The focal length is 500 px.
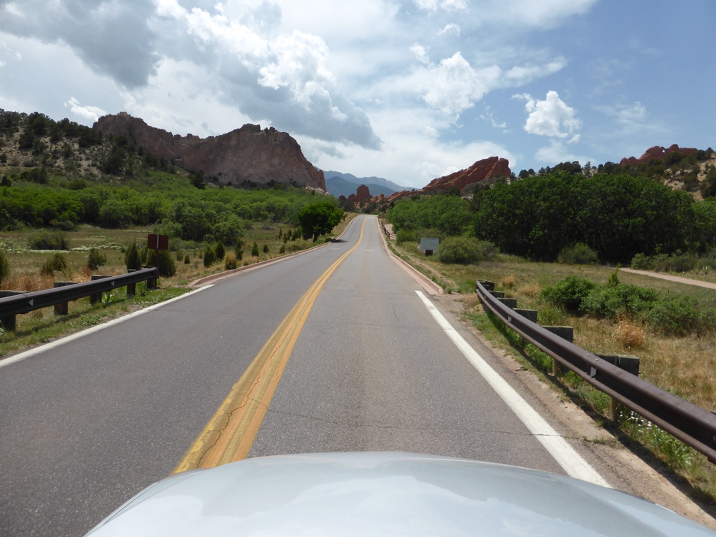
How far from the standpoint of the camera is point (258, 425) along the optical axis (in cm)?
470

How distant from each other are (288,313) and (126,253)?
8.46 metres

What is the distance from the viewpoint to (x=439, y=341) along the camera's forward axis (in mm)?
9078

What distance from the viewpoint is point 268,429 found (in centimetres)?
461

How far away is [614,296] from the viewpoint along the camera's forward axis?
41.3 feet

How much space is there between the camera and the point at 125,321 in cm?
953

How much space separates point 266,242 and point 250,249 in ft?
43.8

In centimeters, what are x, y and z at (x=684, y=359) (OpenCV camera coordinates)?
(559, 155, 849)

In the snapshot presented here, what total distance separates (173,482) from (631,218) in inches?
2157

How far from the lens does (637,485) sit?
375 centimetres

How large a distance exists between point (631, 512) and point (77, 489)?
3.38 metres

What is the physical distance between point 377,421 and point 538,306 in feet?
31.7

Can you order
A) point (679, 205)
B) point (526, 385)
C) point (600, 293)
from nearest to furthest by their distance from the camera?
point (526, 385) → point (600, 293) → point (679, 205)

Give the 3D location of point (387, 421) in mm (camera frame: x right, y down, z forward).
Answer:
(294, 1520, 4914)

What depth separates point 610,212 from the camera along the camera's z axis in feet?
165

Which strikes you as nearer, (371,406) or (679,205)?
(371,406)

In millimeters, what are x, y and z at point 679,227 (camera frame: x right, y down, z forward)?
(31950, -4059, 49250)

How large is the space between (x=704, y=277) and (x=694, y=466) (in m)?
35.9

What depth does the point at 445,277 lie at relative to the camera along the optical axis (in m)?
23.1

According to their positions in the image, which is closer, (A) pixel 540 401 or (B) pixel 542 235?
(A) pixel 540 401

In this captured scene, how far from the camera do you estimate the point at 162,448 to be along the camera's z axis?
4090 mm

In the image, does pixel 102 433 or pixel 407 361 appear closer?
pixel 102 433

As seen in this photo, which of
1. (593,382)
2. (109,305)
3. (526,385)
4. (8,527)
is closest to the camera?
(8,527)
